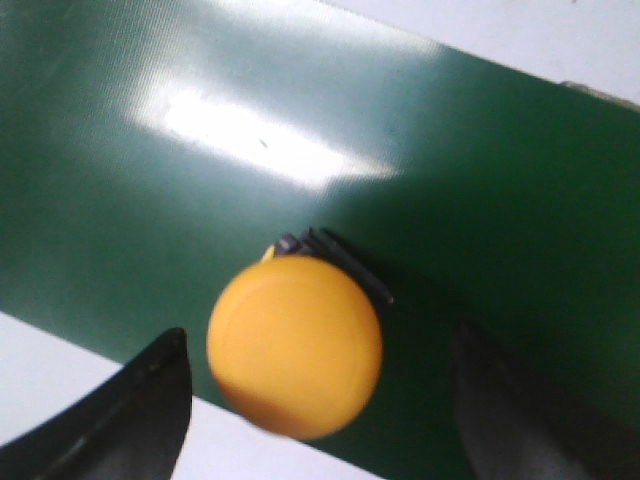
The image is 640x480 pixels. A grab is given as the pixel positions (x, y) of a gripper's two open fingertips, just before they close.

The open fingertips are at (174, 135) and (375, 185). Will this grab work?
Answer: No

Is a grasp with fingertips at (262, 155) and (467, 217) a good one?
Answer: No

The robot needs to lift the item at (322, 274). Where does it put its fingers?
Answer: [[206, 265], [407, 378]]

